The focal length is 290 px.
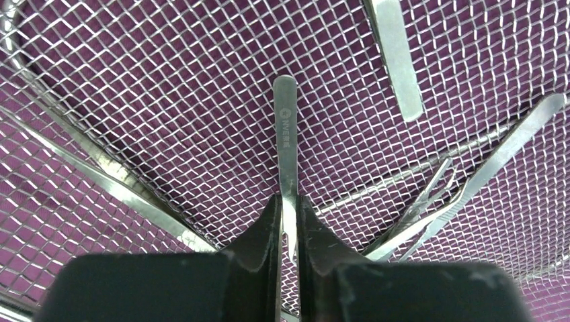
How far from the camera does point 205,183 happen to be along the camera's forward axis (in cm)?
14.9

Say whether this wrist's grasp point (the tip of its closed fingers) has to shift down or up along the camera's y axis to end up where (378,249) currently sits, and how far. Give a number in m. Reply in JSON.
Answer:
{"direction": "down", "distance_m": 0.035}

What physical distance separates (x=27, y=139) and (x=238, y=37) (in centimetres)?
10.4

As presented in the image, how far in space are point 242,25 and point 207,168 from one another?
0.070 meters

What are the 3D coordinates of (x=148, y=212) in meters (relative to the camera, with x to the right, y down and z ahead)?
(-0.072, 0.026, 0.146)

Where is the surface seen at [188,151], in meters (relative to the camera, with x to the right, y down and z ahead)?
(-0.048, -0.004, 0.138)

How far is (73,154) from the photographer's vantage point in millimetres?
129

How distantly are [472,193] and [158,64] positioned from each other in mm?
171

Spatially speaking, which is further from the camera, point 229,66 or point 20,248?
point 20,248

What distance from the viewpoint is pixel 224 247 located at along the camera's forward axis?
0.082 metres

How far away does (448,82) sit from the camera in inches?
5.01

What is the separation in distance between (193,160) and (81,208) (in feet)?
0.218

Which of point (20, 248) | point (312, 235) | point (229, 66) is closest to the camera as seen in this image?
point (312, 235)

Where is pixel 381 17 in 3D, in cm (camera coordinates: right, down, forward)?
(3.4, -5.3, 10.6)

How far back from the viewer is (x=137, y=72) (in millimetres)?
115

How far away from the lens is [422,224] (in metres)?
0.168

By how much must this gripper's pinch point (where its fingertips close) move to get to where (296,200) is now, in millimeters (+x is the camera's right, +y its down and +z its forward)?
(3, 1, 1)

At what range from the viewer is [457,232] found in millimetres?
185

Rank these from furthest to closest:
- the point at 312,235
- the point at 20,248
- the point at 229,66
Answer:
1. the point at 20,248
2. the point at 229,66
3. the point at 312,235

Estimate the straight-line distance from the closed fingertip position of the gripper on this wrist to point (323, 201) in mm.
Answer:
23

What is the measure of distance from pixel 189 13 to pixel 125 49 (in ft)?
0.096

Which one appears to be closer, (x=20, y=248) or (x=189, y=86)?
(x=189, y=86)

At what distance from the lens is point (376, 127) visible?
0.453ft

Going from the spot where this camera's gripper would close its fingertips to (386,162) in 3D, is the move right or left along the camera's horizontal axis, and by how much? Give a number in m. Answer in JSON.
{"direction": "right", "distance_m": 0.050}

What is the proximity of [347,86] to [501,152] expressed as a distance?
0.091 metres

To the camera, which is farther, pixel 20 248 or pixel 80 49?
pixel 20 248

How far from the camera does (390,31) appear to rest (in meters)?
0.109
